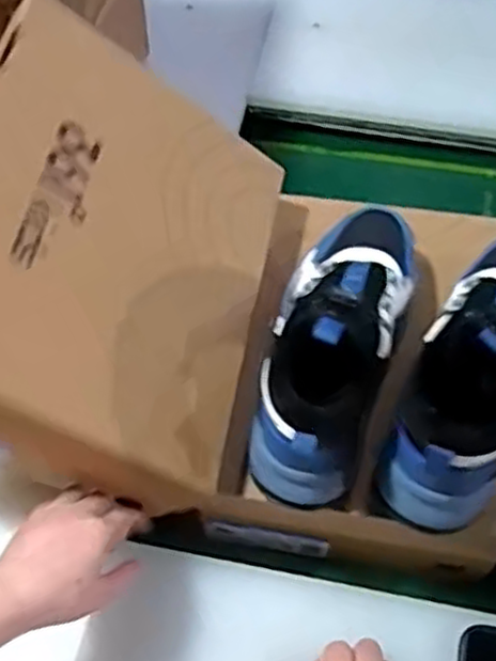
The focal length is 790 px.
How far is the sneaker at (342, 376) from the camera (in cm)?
59.2
